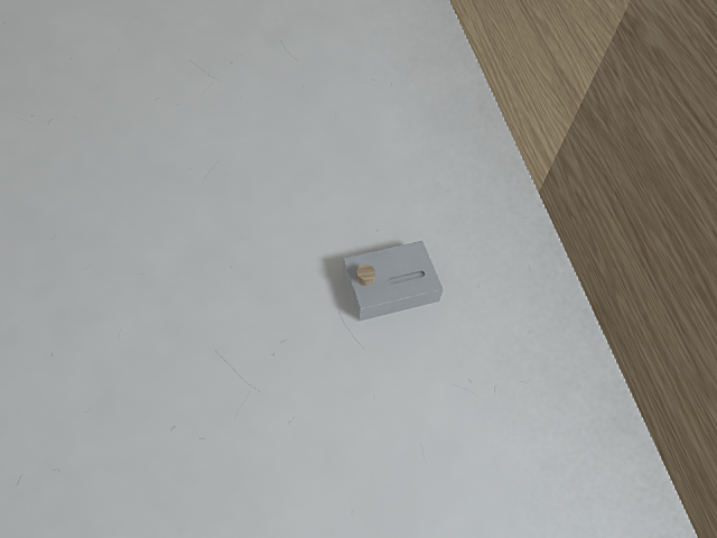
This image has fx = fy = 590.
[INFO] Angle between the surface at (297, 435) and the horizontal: 0 deg
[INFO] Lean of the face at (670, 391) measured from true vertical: 0 deg
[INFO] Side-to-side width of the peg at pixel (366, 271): 15 millimetres
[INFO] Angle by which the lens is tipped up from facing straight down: 32 deg
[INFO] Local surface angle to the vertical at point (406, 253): 90 deg
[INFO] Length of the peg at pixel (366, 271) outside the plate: 10 millimetres
